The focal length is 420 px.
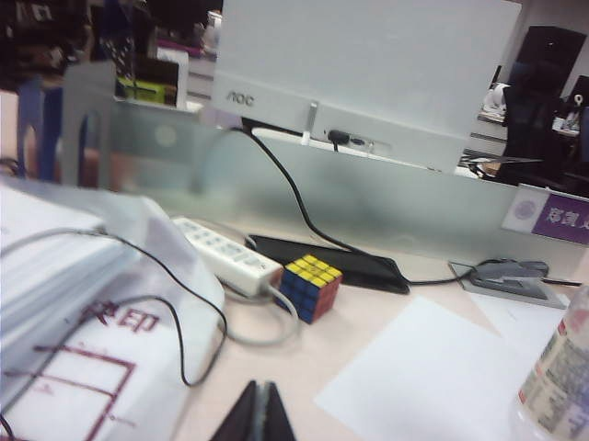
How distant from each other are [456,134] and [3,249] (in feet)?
2.457

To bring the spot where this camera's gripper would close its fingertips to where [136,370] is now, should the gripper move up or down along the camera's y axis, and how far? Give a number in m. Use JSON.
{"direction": "down", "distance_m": 0.093}

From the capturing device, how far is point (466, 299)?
0.672 metres

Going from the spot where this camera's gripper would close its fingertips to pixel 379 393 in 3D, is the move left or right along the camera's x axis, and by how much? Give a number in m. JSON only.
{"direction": "right", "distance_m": 0.091}

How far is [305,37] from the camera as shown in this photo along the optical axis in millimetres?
799

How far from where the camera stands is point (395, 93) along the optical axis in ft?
2.645

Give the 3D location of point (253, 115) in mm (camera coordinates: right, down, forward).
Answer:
(-103, -224, 878)

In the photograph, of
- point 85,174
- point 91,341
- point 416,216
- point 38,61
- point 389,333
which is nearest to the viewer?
point 91,341

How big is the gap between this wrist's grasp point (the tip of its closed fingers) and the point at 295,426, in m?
0.327

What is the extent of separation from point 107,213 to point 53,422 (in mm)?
275

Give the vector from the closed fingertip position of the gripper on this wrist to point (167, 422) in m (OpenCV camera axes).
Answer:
(-0.103, 0.129, 0.254)

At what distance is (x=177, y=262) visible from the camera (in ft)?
1.625

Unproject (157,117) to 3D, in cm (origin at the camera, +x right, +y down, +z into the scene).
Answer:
(-22.7, -16.5, 65.9)

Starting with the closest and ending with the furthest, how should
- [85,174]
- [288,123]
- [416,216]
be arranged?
[85,174], [416,216], [288,123]

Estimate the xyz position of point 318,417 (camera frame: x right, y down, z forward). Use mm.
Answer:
(16, 187, 400)

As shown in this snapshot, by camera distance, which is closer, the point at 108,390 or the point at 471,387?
the point at 108,390

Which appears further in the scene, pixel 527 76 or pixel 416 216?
pixel 527 76

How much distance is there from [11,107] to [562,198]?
4.122 feet

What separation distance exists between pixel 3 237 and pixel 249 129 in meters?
0.591

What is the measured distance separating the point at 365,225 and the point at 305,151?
0.181m

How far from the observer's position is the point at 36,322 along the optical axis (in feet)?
1.163

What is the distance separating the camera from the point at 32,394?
1.059 ft

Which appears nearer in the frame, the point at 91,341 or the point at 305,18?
the point at 91,341

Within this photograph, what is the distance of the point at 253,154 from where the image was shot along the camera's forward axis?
0.693 metres

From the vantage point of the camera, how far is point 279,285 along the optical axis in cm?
55.3

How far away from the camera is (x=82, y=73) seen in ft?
1.709

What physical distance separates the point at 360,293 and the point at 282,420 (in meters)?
0.546
